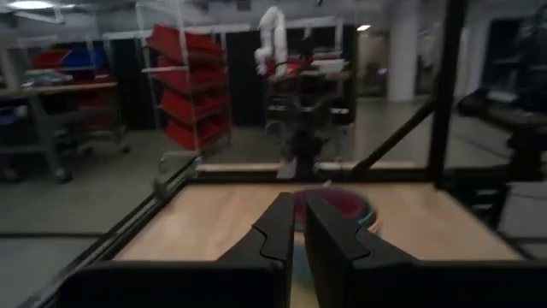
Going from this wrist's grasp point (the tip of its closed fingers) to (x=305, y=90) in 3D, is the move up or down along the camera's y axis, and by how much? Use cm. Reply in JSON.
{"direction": "up", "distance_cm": 17.0}

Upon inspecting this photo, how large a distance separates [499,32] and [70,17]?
7.01 meters

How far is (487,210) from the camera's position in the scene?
0.81 meters

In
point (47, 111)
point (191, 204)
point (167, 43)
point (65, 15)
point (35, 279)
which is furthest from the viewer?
point (65, 15)

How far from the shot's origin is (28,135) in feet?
10.11

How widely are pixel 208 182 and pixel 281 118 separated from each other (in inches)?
14.15

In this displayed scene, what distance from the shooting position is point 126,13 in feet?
14.12

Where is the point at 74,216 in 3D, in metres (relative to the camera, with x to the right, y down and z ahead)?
(-1.666, 0.490, 2.271)

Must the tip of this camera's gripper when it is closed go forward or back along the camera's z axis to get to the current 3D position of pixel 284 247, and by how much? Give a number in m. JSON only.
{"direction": "back", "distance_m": 0.046}

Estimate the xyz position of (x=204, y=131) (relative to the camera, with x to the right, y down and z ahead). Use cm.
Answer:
(-84.5, -30.4, 330.0)

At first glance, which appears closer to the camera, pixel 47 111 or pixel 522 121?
pixel 522 121

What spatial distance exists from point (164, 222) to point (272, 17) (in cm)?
250.2

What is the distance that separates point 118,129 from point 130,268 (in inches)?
175.31

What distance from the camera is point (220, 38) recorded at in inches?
153.51

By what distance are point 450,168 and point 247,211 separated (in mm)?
614

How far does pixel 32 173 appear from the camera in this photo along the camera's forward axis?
328.4 cm

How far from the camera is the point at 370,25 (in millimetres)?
4582

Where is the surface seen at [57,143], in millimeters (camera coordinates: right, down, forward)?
(-2534, -158, 3182)

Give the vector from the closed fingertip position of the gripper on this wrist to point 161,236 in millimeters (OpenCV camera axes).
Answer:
(-254, 151, 478)

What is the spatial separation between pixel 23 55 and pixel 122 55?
156.6 cm

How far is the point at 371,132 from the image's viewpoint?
4203mm

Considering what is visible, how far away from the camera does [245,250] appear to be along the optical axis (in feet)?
0.20

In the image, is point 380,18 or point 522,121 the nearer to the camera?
point 522,121

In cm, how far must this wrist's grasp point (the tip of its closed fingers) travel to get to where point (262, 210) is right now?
57.5

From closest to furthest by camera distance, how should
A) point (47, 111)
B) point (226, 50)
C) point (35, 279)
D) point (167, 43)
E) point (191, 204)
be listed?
point (191, 204), point (35, 279), point (167, 43), point (47, 111), point (226, 50)

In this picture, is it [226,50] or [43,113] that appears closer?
[43,113]

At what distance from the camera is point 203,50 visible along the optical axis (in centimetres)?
314.2
